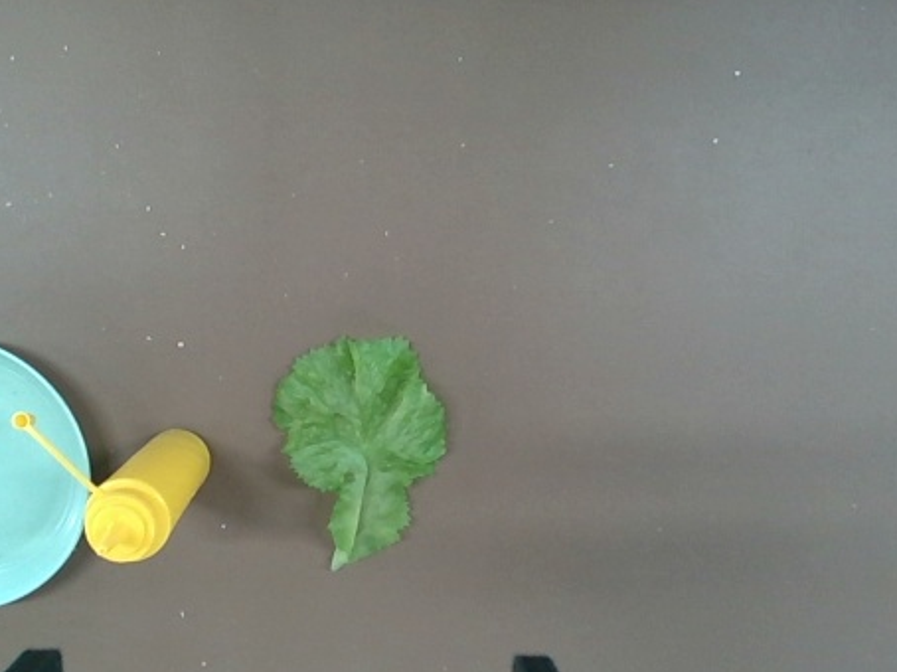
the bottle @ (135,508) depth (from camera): 404 millimeters
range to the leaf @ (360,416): 538 millimeters
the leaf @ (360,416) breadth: 111 millimeters
